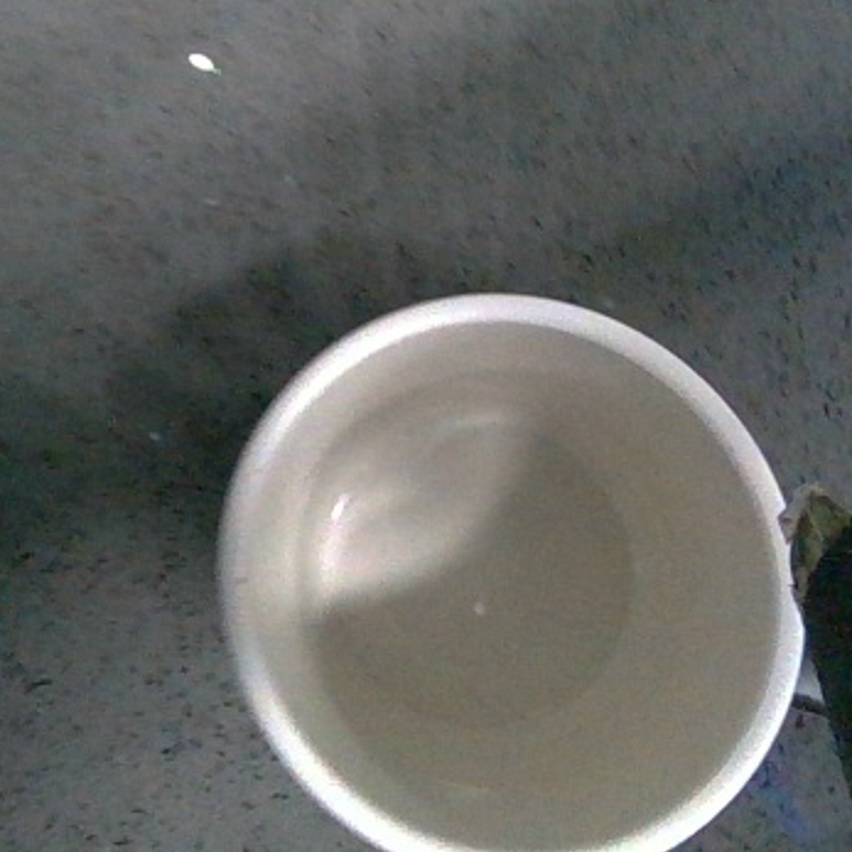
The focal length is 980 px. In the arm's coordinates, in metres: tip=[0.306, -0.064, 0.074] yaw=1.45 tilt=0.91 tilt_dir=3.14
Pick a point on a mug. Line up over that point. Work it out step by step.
Mug: at (514, 619)
Spot straight below the gripper: (407, 621)
Offset right in the picture: about 0.024 m
Offset up in the picture: about 0.000 m
Picture right, in the arm's axes = (cos(yaw), sin(yaw)) = (cos(1.45), sin(1.45)) = (0.121, 0.993)
Picture up, in the arm's axes = (-sin(yaw), cos(yaw)) = (-0.993, 0.121)
Move = offset right * picture right + offset up * picture up = 0.024 * (0.121, 0.993) + 0.000 * (-0.993, 0.121) = (0.003, 0.024) m
Goal = tip + move = (0.306, -0.064) + (0.003, 0.024) = (0.309, -0.040) m
Distance to move = sqrt(0.003^2 + 0.024^2) = 0.024 m
Lined up to begin with (within 0.02 m)? 0.024 >= 0.02, so no
